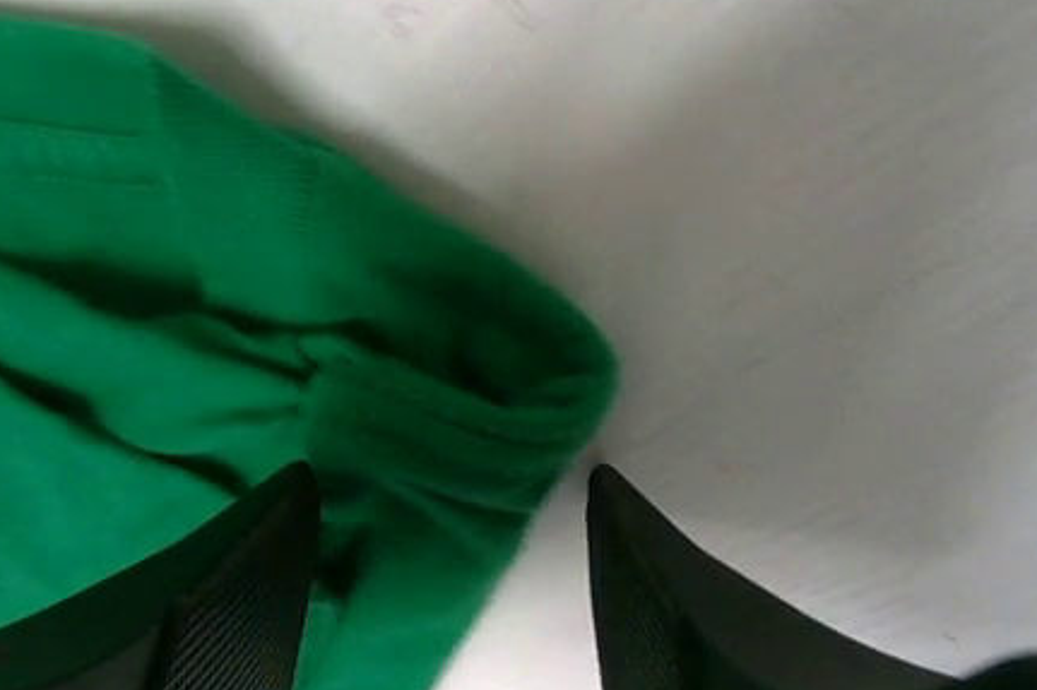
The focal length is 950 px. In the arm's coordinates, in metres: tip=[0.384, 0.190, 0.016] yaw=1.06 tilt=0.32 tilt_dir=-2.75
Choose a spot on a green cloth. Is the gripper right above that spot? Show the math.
Green cloth: pixel (49, 301)
Going straight down, the gripper lands at: (451, 487)
Error right in the picture ≈ -0.063 m
Error up in the picture ≈ 0.027 m
Picture right, in the arm's axes = (cos(yaw), sin(yaw)) = (cos(1.06), sin(1.06)) = (0.489, 0.872)
Picture up, in the arm's axes = (-sin(yaw), cos(yaw)) = (-0.872, 0.489)
Move = error right · picture right + error up · picture up = -0.063 · (0.489, 0.872) + 0.027 · (-0.872, 0.489) = (-0.054, -0.042) m
Goal = tip + move = (0.384, 0.190) + (-0.054, -0.042) = (0.330, 0.148) m
Length of the move = √((-0.054)² + (-0.042)²) = 0.068 m
Lined up (within 0.02 m)? 0.068 ≥ 0.02, so no
